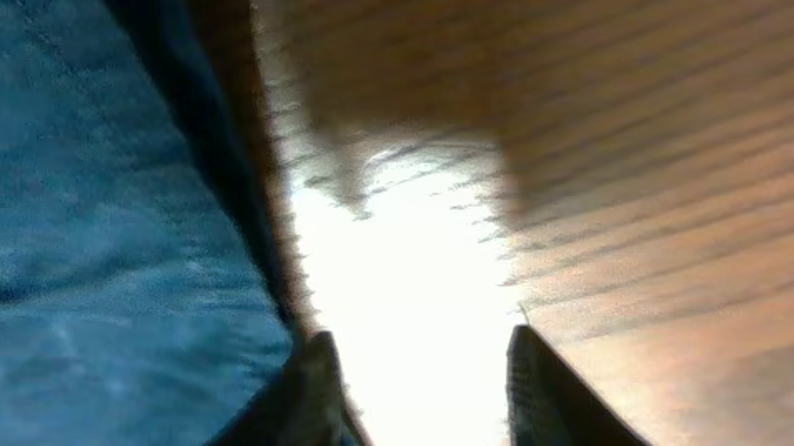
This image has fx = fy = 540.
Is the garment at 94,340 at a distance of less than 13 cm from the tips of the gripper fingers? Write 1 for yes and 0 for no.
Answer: 1
